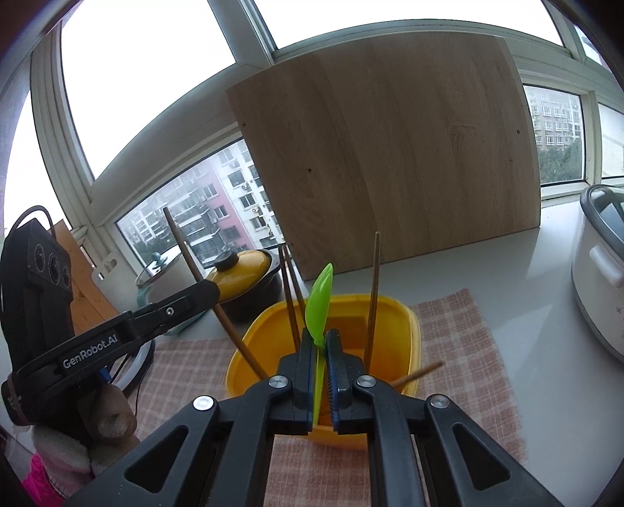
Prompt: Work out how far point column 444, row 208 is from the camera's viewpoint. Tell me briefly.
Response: Relative to the camera, point column 444, row 208 sits at a depth of 374mm.

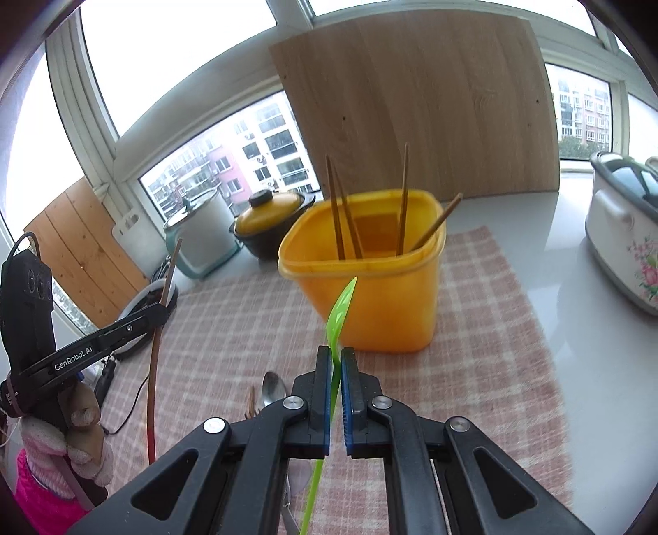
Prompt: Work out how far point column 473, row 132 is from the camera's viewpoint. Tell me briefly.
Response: Relative to the camera, point column 473, row 132 sits at a depth of 359mm.

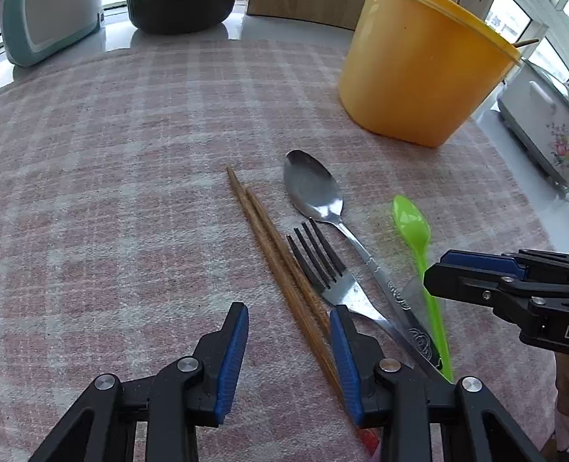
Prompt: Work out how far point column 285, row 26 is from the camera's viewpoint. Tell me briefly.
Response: Relative to the camera, point column 285, row 26 sits at a depth of 353mm.

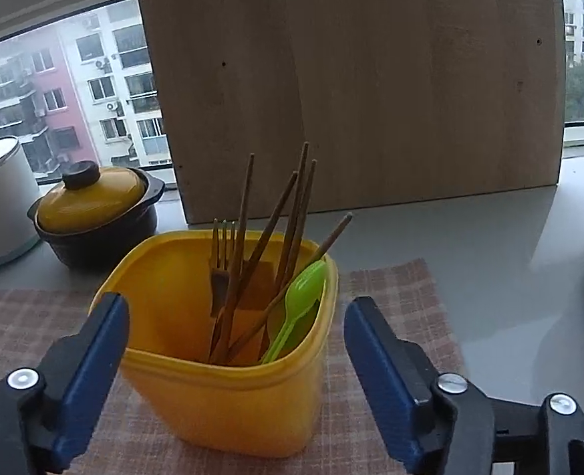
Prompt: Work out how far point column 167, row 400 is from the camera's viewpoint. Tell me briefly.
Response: Relative to the camera, point column 167, row 400 sits at a depth of 233mm.

